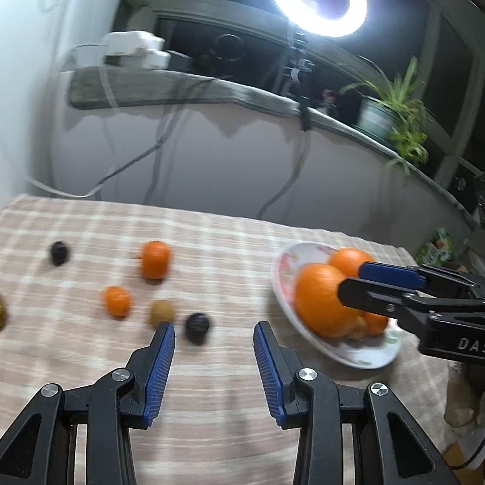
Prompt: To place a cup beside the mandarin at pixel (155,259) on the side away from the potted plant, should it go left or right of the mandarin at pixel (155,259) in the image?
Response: left

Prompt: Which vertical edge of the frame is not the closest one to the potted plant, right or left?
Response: left

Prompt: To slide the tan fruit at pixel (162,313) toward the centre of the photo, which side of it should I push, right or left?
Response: left

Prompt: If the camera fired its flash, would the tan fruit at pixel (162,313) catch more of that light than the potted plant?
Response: yes

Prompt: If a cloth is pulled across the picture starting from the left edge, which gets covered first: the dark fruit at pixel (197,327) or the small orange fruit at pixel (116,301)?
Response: the small orange fruit

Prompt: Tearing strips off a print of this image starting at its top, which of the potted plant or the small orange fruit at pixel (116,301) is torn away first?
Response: the potted plant

